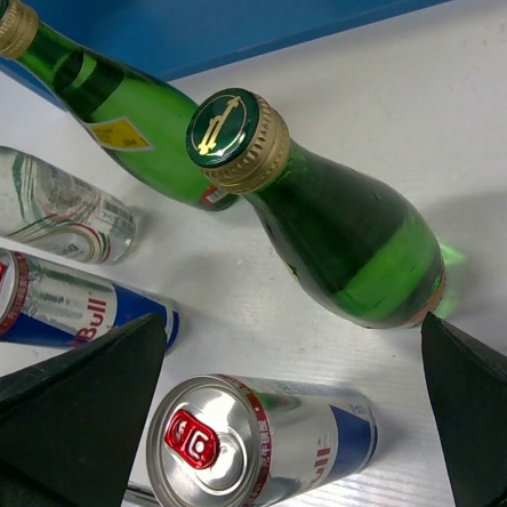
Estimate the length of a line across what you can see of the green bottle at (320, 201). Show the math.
True span ≈ 4.2 cm
Opposite edges: (281, 256), (346, 167)
Span in the image = √((346 - 281)² + (256 - 167)²) = 110 px
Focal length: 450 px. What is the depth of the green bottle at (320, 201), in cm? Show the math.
Distance = focal length × true span / span in the image = 450 × 4.2 / 110 = 17.2 cm
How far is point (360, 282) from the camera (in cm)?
18.4
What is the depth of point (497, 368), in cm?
9.7
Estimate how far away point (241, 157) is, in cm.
12.0
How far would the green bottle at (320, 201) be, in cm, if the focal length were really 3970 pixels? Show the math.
Distance = focal length × true span / span in the image = 3970 × 4.2 / 110 = 151.6 cm
